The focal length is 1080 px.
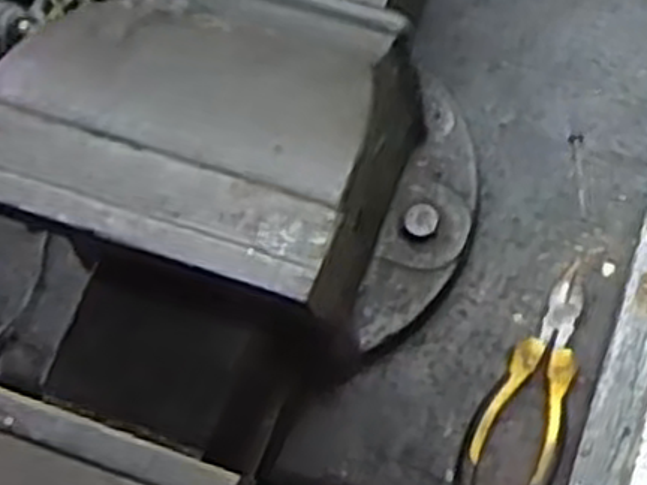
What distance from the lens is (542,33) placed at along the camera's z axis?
78.9 centimetres

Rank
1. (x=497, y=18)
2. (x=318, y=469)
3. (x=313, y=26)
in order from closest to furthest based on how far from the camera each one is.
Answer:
(x=313, y=26) → (x=318, y=469) → (x=497, y=18)

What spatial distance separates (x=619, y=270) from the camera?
72.3 cm

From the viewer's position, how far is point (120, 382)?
57.9 centimetres

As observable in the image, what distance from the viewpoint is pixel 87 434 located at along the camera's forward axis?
1.535 feet

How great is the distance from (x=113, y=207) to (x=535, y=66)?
0.395m

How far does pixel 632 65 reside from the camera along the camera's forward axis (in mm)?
773

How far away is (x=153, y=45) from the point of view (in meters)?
0.549

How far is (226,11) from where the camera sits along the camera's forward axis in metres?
0.615

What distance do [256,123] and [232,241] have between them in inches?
2.46

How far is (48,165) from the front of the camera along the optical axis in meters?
0.505

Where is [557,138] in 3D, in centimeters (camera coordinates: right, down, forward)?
(16.8, -7.4, 76.0)

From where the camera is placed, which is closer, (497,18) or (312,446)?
(312,446)

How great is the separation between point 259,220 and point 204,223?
2.5cm

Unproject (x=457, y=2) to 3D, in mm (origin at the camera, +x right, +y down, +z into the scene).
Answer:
(101, -182, 807)

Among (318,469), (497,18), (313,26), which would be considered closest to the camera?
(313,26)

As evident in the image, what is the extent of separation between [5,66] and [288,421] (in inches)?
11.36

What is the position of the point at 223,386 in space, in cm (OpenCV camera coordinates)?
(-5.0, 7.4, 57.1)

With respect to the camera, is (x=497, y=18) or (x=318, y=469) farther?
(x=497, y=18)

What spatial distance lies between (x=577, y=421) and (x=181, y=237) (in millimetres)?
326

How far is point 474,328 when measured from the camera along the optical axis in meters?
0.725

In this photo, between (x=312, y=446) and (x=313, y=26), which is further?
(x=312, y=446)

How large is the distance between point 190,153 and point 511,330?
0.308 m
